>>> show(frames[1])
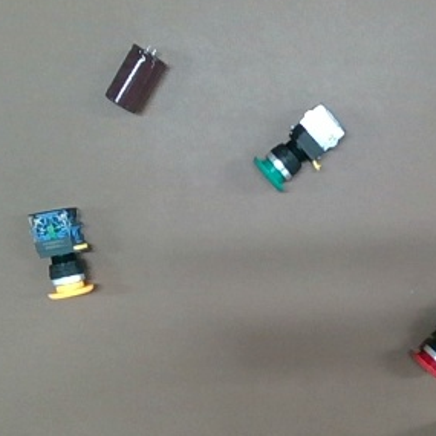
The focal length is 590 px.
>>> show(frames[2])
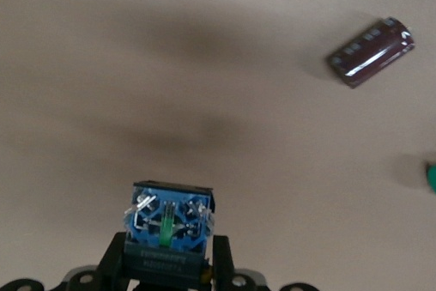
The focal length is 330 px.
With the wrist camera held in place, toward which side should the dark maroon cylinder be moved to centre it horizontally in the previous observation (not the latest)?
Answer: Right.
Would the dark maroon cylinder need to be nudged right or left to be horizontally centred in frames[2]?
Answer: Left.
